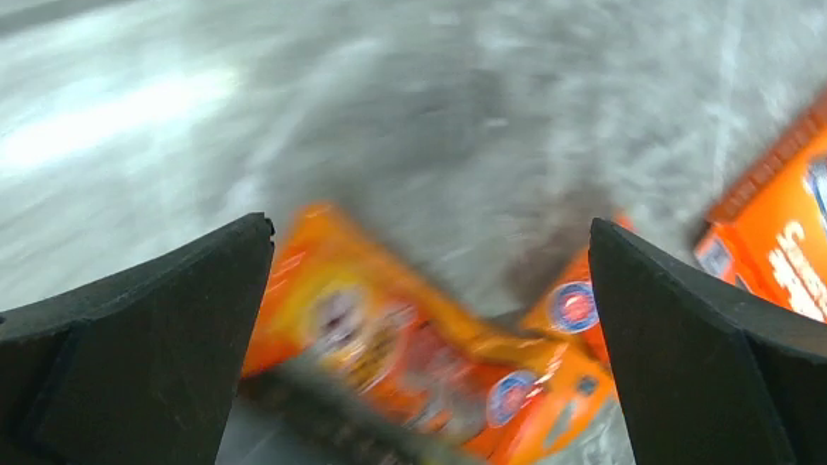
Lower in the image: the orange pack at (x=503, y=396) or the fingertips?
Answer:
The orange pack at (x=503, y=396).
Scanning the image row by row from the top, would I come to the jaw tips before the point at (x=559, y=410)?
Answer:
Yes.
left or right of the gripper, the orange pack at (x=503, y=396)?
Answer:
Right.
